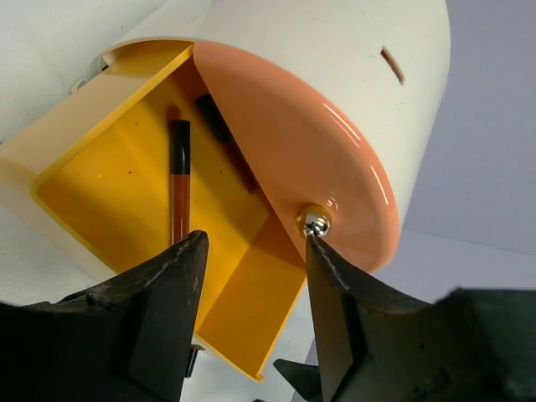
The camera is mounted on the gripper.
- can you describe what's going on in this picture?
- a dark two-fingered gripper is reaching toward a white rounded container with an open yellow compartment. there's a slim tube with a black top in the compartment, and next to it is a glossy orange rounded front with a shiny metallic knob. it all sits on a pale surface.
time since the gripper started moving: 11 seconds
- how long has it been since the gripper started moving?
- 11 seconds
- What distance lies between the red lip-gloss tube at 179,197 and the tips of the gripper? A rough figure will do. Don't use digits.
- eleven centimetres
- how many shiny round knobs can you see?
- just one
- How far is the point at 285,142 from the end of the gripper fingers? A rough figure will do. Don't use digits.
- five centimetres
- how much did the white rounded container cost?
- can't tell from the photo
